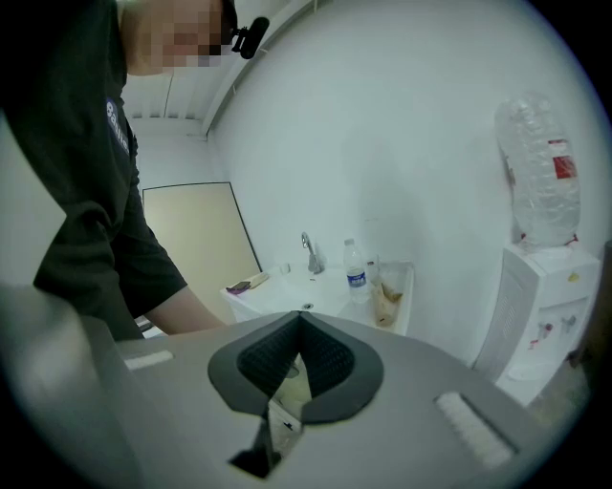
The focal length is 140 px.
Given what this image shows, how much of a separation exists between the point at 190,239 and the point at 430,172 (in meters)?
1.677

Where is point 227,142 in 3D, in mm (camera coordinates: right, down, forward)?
(-904, -1161, 1370)

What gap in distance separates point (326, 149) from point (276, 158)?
16.39 inches

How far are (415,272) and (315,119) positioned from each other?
3.169ft

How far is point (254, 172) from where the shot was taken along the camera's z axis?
45.27 inches

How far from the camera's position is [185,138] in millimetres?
1379

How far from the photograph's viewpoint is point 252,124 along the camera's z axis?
3.381 feet

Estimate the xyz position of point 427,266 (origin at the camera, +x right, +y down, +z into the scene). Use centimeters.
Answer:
(54.3, 11.0, 52.0)

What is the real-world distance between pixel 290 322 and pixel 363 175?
0.707m

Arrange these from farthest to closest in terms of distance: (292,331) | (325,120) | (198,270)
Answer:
1. (198,270)
2. (325,120)
3. (292,331)

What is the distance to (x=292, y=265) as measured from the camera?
1.110 metres

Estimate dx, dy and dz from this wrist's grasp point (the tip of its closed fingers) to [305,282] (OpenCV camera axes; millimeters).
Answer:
(11, 186, 733)

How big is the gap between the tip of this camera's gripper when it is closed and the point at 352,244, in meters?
0.394

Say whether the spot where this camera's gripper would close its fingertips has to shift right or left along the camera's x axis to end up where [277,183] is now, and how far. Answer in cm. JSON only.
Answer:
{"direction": "left", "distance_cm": 19.0}

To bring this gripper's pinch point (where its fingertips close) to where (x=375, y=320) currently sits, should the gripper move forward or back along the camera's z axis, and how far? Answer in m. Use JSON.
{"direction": "forward", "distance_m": 0.252}

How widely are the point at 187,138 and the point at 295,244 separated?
2.132 metres

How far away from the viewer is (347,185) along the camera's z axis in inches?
26.98

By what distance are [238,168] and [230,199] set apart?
34.1 cm

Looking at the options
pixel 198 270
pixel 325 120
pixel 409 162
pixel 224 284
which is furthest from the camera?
pixel 224 284

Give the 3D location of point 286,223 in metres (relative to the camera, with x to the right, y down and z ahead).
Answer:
(-0.134, -0.140, 1.046)

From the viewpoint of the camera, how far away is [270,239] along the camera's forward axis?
1.227 m

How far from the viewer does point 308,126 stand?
0.724m

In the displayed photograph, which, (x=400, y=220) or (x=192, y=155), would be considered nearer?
(x=400, y=220)

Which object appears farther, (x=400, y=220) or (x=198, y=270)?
(x=198, y=270)

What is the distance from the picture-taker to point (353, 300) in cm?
49.0

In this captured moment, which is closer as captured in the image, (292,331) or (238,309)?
(292,331)

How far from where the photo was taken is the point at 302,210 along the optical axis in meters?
0.916
